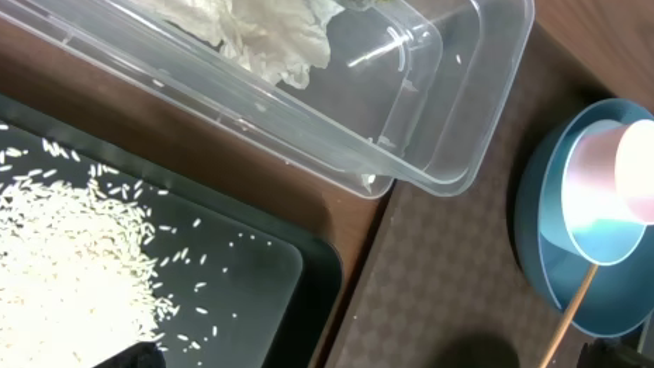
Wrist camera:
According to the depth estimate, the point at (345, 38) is 309 millimeters from the camera.
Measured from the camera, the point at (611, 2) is 434 millimeters away.
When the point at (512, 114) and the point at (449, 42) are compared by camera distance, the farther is the point at (512, 114).
